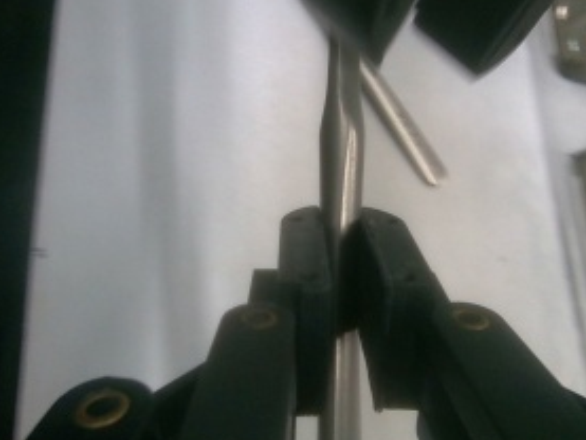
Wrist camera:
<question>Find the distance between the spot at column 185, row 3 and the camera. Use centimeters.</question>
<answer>About 17.7 cm.</answer>
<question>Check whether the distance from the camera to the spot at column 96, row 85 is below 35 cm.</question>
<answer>Yes</answer>
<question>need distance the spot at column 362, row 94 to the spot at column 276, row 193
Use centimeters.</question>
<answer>Around 6.7 cm, point to point.</answer>
